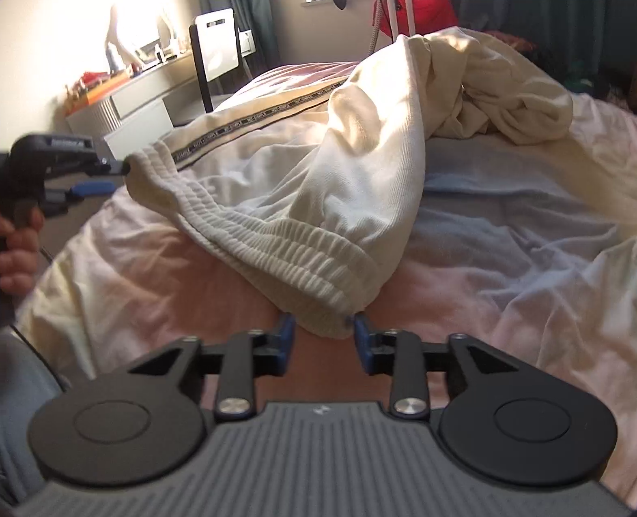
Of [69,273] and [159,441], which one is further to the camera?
[69,273]

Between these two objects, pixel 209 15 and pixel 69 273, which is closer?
pixel 69 273

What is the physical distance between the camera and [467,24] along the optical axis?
1025mm

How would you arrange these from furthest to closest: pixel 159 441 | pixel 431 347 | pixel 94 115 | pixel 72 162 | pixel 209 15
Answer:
pixel 209 15 → pixel 94 115 → pixel 72 162 → pixel 431 347 → pixel 159 441

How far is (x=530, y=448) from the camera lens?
37 millimetres

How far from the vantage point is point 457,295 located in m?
0.223

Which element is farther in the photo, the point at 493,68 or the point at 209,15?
the point at 209,15

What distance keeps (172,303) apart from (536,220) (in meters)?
0.378

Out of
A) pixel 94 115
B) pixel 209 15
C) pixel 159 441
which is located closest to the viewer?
pixel 159 441

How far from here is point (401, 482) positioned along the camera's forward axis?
0.038 meters

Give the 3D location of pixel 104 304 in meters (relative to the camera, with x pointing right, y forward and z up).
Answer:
(-0.239, 0.273, -0.053)

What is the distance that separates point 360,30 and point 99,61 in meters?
1.480

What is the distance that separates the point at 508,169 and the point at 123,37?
1.822 m

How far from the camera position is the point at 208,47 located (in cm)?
112.2

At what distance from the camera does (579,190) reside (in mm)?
278

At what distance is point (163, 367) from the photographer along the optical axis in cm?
7.7

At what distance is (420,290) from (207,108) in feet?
4.849

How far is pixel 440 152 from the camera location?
357mm

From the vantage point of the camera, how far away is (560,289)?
7.18 inches

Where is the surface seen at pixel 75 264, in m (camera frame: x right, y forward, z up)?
(-0.347, 0.330, -0.011)

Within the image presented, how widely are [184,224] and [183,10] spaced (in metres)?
2.081

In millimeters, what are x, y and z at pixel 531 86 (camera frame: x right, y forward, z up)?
(316, 310, 254)

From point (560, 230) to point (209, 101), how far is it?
1.518 meters
